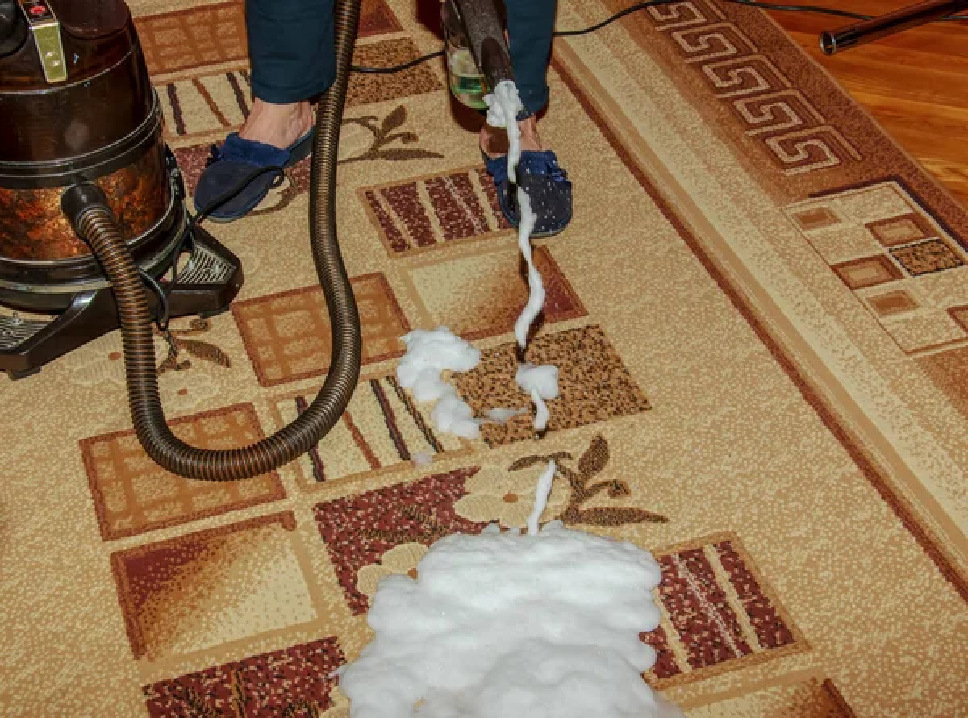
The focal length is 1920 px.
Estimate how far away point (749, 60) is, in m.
3.11
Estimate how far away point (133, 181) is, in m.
2.43
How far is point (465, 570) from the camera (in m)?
2.29
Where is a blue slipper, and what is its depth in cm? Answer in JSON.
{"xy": [244, 175], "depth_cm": 275.7}
